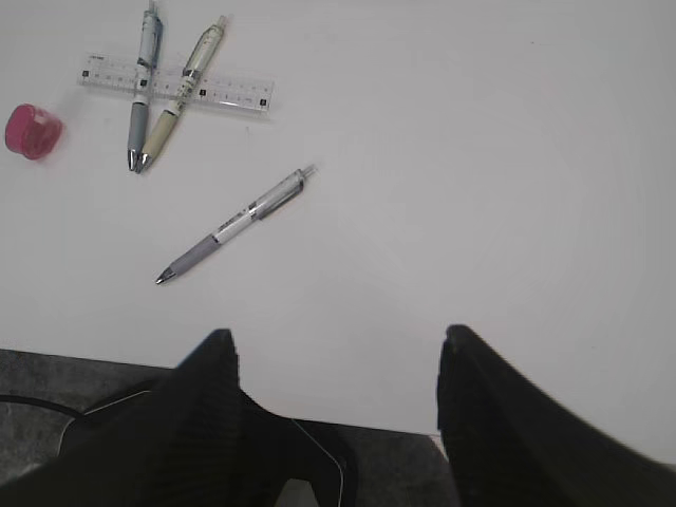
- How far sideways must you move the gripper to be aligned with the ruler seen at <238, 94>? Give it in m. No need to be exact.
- 0.07 m left, more or less.
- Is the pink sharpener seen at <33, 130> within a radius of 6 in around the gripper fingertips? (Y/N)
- N
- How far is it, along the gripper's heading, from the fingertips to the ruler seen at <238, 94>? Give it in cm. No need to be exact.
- Close to 33 cm.
